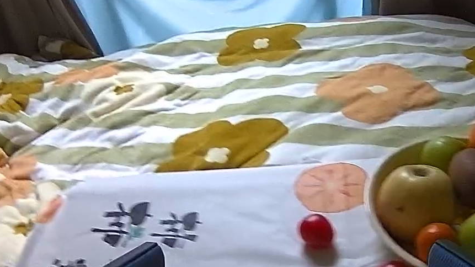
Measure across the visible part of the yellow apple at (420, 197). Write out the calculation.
Actual size ≈ 7.1 cm
Opposite edges: (381, 222), (450, 180)
Size in the image = √((450 − 381)² + (222 − 180)²) = 81 px
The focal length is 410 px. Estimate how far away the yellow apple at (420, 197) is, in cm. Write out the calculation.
Distance = focal length × actual size / size in the image = 410 × 7.1 / 81 = 35.9 cm
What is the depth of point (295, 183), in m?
0.46
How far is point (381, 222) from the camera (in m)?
0.36
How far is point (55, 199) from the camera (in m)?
0.47
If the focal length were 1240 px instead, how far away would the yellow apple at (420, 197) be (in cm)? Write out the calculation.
Distance = focal length × actual size / size in the image = 1240 × 7.1 / 81 = 108.7 cm
